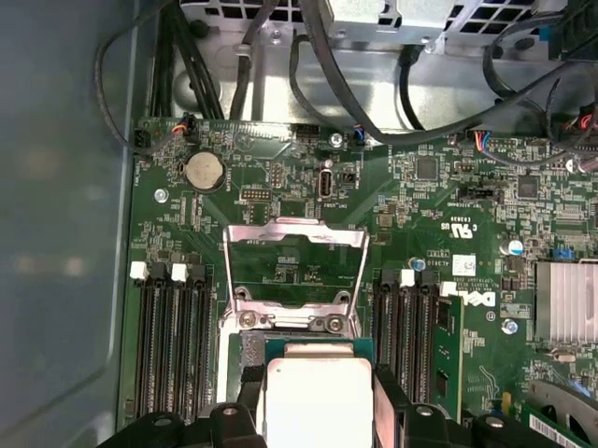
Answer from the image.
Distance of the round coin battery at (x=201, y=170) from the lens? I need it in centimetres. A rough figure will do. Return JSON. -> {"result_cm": 20}
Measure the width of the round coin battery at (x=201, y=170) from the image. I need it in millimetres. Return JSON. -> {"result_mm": 23}
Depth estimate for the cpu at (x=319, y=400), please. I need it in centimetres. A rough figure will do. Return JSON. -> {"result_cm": 14}
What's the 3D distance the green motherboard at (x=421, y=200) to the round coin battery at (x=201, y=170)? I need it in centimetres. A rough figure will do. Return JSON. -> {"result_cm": 12}
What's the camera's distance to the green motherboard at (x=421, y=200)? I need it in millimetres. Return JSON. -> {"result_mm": 206}
